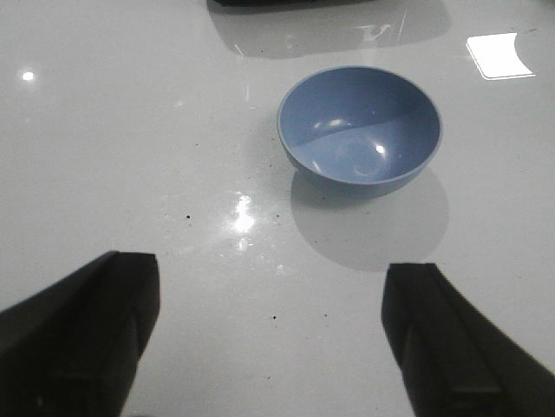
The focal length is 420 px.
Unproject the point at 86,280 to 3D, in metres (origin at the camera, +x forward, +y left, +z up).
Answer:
(0.091, 0.041, -0.019)

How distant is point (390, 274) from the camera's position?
104 millimetres

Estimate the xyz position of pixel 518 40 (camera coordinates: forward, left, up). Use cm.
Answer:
(49.0, -27.4, 17.0)

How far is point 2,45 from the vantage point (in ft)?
1.73

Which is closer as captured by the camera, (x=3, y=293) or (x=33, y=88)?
(x=3, y=293)

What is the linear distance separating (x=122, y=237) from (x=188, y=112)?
153mm

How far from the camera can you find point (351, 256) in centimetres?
34.3

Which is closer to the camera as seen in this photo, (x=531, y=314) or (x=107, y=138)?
(x=531, y=314)

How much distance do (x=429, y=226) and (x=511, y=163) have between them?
10.6 centimetres

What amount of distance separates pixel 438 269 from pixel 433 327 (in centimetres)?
2.2

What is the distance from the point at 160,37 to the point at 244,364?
40.0cm

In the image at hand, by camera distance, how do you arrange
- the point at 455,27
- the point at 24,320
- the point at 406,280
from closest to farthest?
the point at 24,320 < the point at 406,280 < the point at 455,27

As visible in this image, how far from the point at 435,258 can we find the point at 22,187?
0.37 meters

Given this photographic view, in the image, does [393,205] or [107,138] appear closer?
[393,205]

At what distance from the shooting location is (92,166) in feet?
1.34

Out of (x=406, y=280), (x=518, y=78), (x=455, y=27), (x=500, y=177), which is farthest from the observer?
(x=455, y=27)

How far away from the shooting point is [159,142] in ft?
1.39

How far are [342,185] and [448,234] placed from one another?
0.10 m

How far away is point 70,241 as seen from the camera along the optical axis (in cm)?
36.2

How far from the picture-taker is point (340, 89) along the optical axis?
404 mm

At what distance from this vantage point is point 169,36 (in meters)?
0.53

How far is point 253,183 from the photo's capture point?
1.278 feet

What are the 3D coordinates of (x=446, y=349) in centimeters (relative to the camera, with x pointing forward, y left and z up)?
(7.8, -3.1, -2.9)
